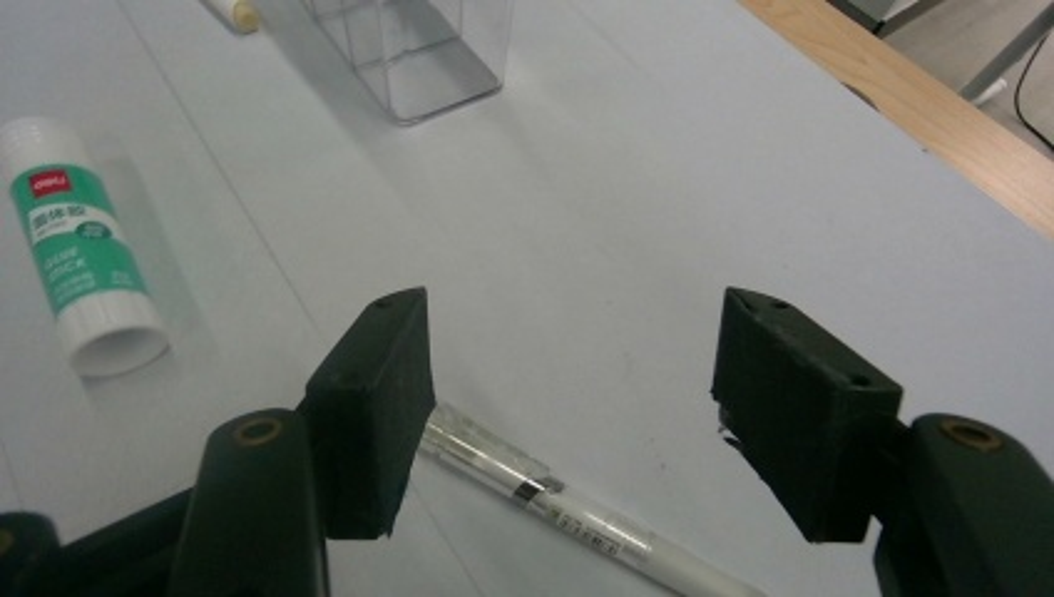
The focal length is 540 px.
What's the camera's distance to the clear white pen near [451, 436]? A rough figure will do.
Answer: 173 millimeters
